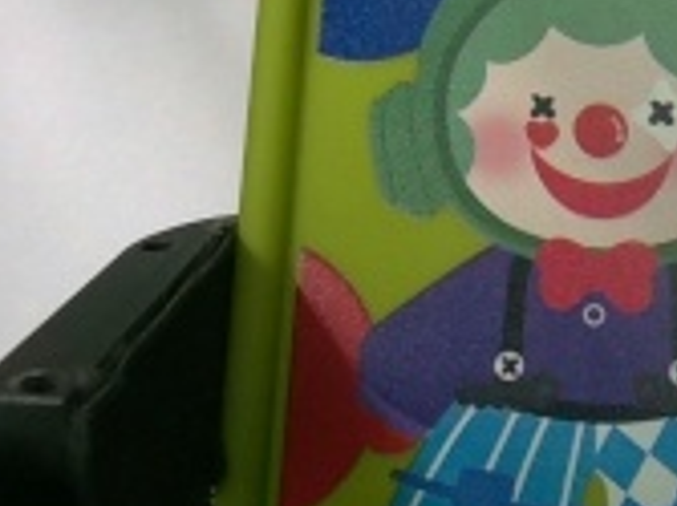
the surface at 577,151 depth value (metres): 0.08
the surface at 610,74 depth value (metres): 0.08
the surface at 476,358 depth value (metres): 0.08
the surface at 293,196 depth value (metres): 0.09
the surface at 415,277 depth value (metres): 0.08
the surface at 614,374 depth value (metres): 0.08
